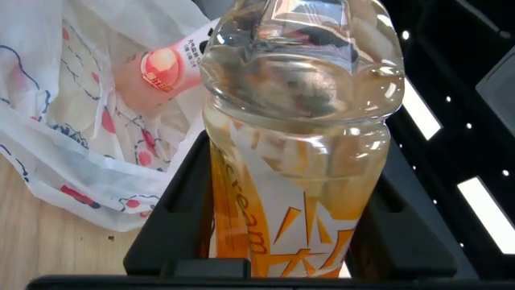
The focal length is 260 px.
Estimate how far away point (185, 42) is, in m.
0.307
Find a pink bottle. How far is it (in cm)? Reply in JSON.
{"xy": [159, 72], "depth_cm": 30.8}
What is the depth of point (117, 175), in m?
0.217
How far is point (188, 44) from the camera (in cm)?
30.4
